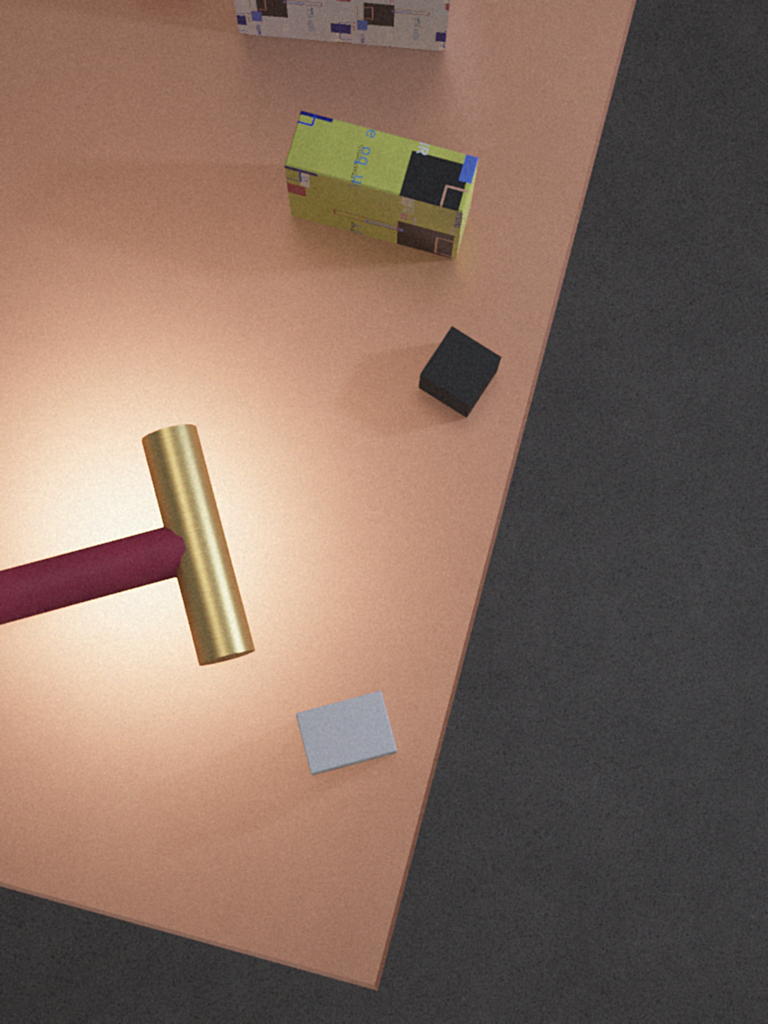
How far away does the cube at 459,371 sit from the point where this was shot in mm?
807 mm
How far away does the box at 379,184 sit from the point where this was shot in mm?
777 mm
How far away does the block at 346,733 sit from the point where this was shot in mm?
766 mm
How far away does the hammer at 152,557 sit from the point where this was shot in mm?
793 mm
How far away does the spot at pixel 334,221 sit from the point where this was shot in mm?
837 mm
